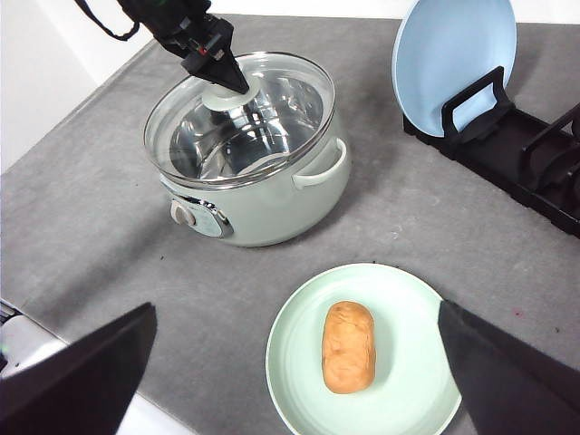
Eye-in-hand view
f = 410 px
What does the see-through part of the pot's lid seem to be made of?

Glass

What depth does the camera see the black rack @ (507, 146) at? Report lengths in centimeters.

Approx. 54 centimetres.

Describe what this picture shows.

A pale pot with a clear lid sits on a grey surface near a pale green plate holding a brown potato-like item, with a blue plate in a black rack and a black robotic device above the lid.

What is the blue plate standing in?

The black rack

what is distance between the black rack @ (507, 146) and the spot at (196, 110)
Report lengths in centimeters.

Approx. 42 centimetres.

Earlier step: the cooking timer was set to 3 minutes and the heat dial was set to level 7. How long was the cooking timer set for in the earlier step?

The cooking timer was set for 3 minutes.

How big is the depth gap between the spot at (4, 346) and the spot at (448, 351)? Report lengths in centimeters.

Approx. 44 centimetres.

How far is the potato @ (349, 344) to the blue plate @ (453, 54)? Report lengths in centimeters.

Approx. 40 centimetres.

